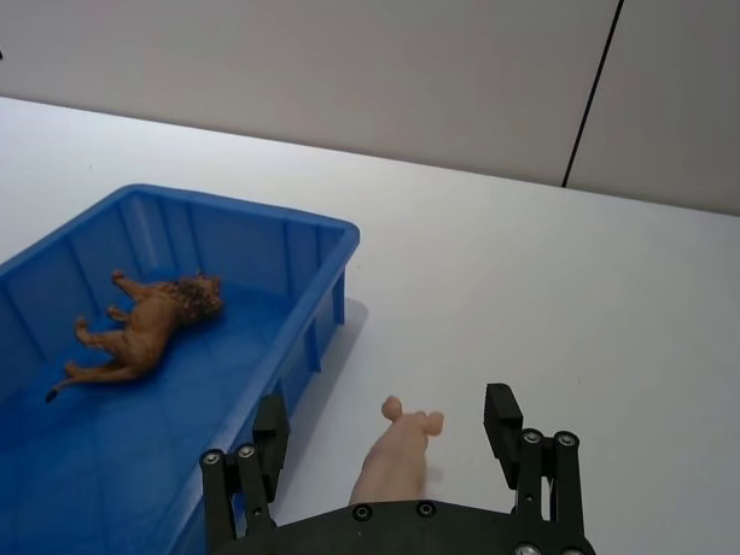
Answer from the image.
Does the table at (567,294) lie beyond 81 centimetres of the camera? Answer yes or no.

No

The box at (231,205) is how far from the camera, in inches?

About 13 inches

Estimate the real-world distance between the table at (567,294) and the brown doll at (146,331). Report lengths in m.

About 0.31 metres

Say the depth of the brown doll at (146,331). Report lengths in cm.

About 29 centimetres

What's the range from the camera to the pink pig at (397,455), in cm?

About 21 centimetres

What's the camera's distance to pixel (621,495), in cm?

About 24 centimetres

